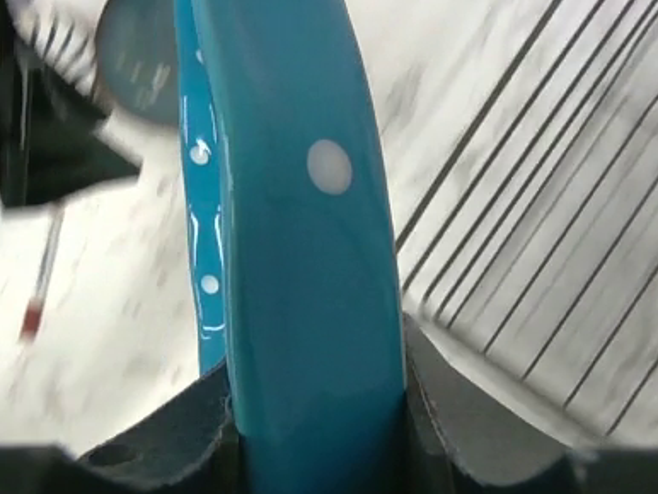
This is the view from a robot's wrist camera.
* **foreground pick, point (277, 404) vs point (629, 70):** point (277, 404)
* **d_depth(point (462, 36), point (7, 9)):** 18.5 cm
* **proximity winner point (433, 77) vs point (652, 380):** point (652, 380)
